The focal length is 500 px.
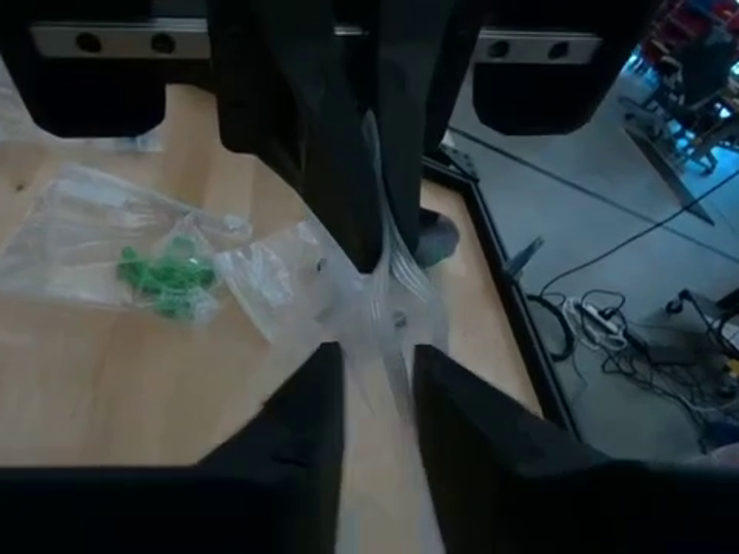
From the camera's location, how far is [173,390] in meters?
0.31

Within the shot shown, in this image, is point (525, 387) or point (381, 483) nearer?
point (381, 483)

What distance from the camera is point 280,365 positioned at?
366 mm

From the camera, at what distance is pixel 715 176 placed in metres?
4.53

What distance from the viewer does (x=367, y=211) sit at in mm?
111

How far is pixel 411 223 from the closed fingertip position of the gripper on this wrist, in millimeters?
32

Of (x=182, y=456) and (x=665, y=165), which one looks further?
(x=665, y=165)

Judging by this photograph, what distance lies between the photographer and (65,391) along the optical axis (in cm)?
27.4

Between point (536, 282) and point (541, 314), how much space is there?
0.24 metres

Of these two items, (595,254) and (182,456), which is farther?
(595,254)

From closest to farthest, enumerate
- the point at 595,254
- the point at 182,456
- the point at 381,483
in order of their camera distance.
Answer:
the point at 182,456
the point at 381,483
the point at 595,254

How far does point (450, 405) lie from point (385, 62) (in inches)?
3.54

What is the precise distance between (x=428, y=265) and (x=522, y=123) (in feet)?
1.12

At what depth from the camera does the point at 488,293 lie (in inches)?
22.82

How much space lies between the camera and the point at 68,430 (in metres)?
0.26

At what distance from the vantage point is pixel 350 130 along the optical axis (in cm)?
11.8

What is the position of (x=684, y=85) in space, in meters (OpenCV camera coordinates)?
(2.816, -1.724, 4.734)

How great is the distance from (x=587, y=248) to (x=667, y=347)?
0.62m

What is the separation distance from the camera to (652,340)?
2.39m

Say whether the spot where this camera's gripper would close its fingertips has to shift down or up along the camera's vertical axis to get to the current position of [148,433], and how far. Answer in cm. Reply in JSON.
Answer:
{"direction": "down", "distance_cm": 7.4}

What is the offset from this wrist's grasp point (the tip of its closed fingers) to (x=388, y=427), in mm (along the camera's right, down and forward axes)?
(13, 96, 274)

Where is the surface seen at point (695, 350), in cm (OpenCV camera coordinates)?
(155.5, 35.2, 252.9)

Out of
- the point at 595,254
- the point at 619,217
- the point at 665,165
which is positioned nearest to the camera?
the point at 595,254

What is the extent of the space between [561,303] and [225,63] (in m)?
2.21

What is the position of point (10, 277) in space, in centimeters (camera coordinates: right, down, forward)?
(-22.8, 0.1, 29.6)

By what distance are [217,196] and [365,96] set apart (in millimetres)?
339

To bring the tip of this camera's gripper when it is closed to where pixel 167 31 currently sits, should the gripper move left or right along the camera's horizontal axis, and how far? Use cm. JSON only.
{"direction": "left", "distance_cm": 5.7}
